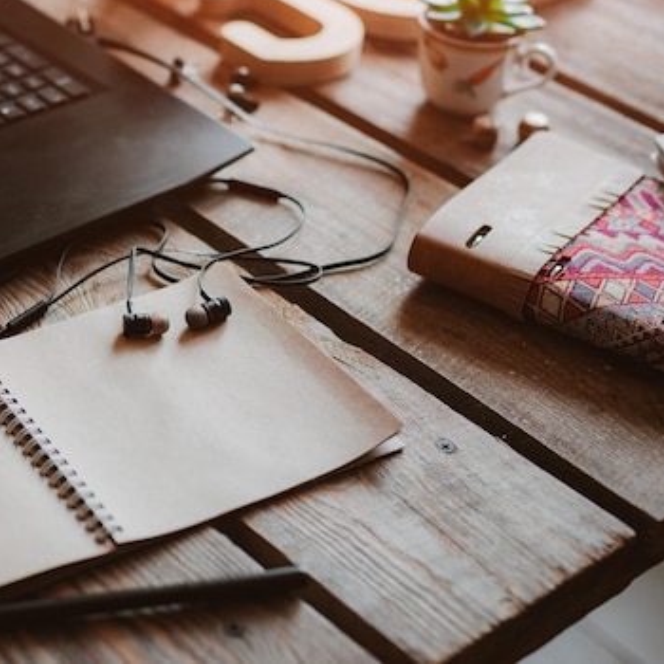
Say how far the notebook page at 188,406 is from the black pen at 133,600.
about 106 millimeters

